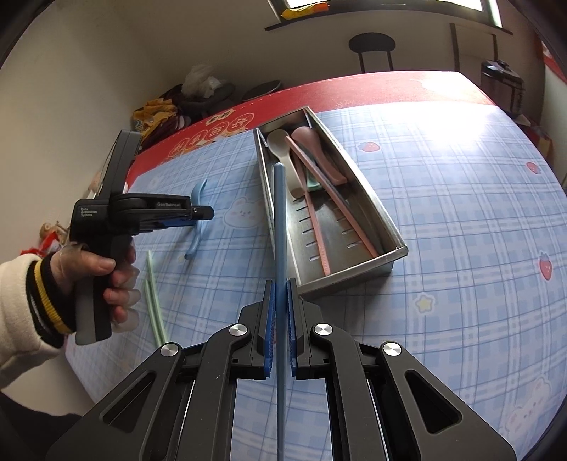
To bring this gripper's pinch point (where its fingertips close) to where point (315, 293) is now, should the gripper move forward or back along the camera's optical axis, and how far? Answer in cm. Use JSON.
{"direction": "forward", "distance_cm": 3.9}

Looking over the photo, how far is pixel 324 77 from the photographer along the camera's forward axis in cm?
96.8

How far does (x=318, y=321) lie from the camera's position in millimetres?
86

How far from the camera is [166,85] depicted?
3.540 feet

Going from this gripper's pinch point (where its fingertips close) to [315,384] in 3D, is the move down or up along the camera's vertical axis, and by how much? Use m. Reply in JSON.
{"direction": "down", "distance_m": 0.079}

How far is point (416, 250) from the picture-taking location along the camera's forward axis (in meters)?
0.166

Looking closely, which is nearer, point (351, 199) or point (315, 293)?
point (315, 293)

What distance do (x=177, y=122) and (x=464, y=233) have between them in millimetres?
1104

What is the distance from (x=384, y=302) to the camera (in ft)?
0.512

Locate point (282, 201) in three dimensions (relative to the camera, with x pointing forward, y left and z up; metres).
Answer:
(0.131, -0.002, 0.021)

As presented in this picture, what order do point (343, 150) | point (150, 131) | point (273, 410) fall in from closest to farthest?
point (273, 410)
point (343, 150)
point (150, 131)

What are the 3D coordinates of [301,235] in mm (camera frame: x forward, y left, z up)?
(222, -22, 0)

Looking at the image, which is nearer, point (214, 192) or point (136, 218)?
point (136, 218)

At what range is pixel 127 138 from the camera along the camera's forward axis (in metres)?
0.165

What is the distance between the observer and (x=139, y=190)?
1.652 feet

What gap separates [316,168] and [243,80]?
47.31 inches

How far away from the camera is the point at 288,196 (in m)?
0.259

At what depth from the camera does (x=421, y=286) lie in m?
0.149

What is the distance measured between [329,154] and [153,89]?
1.398 m

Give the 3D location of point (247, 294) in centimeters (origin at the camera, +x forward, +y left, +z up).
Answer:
(21.0, 3.2, -5.7)

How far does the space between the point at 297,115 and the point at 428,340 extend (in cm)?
34.0

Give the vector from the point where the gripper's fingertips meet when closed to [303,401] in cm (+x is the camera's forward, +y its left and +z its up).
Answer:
(0.6, -1.8, -9.3)

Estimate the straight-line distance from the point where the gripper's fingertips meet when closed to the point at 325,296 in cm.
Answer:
6.4

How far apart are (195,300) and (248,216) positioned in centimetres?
11.9

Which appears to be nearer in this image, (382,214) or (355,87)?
(382,214)

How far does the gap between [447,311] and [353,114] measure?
12.87 inches

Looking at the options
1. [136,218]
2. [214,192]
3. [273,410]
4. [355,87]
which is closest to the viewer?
[273,410]
